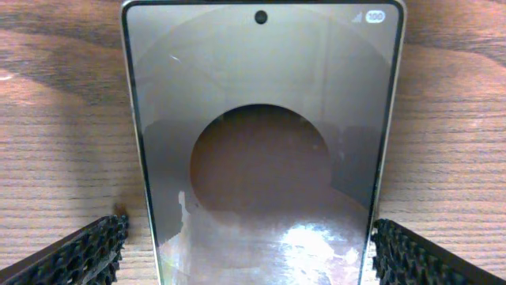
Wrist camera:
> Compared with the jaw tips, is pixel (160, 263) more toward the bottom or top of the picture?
Bottom.
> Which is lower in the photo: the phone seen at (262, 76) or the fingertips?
The fingertips.
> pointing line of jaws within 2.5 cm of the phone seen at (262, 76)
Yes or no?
No.
